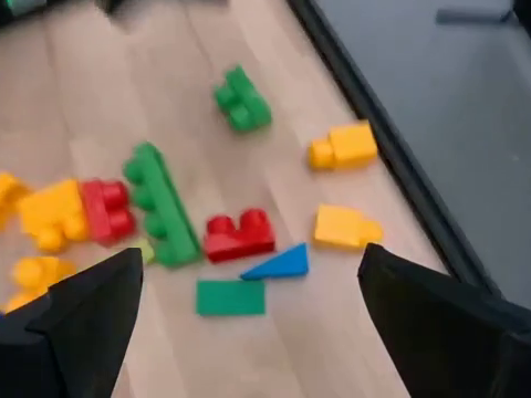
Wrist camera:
width across the big yellow block at (346, 231) - 1.4 inches
camera depth of the big yellow block at (346, 231) - 12.3 inches
est. length of the big yellow block at (346, 231) - 2.5 inches
